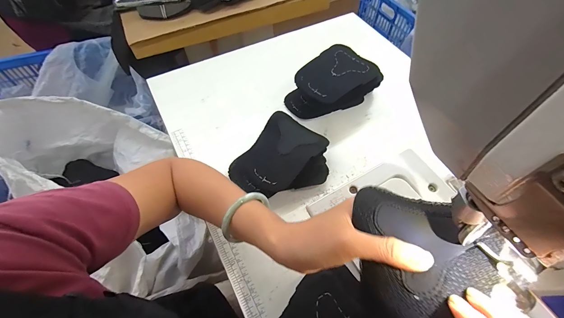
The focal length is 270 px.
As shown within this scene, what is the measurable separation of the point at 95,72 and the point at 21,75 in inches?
8.67

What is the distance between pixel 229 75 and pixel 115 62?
66.3 cm

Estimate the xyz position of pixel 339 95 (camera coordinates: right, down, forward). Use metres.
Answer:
(0.096, -0.106, 0.452)

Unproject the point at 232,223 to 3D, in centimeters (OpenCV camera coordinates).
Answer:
(-5.2, 6.7, 27.9)

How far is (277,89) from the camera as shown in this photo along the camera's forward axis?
1.814 ft

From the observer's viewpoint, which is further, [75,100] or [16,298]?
[75,100]

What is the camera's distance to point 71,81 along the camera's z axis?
91.3 centimetres

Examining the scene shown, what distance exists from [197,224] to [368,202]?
1.461ft

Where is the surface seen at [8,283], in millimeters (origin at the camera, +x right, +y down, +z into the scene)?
(-166, 76, 164)

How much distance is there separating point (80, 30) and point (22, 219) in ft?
3.367

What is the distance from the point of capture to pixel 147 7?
66.8 centimetres

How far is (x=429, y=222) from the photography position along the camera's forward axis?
8.25 inches

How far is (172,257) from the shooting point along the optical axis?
1.766 feet

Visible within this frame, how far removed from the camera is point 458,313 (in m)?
0.169

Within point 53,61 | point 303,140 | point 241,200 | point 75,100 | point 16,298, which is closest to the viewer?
point 16,298

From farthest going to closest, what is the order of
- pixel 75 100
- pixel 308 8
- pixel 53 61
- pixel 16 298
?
pixel 53 61, pixel 308 8, pixel 75 100, pixel 16 298

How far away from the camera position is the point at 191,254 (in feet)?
1.753

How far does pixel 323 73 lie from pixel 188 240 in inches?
16.34

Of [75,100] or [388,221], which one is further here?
[75,100]

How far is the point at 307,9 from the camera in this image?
742 mm

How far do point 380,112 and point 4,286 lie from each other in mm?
524

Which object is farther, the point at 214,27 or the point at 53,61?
the point at 53,61

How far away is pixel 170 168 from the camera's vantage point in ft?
1.130
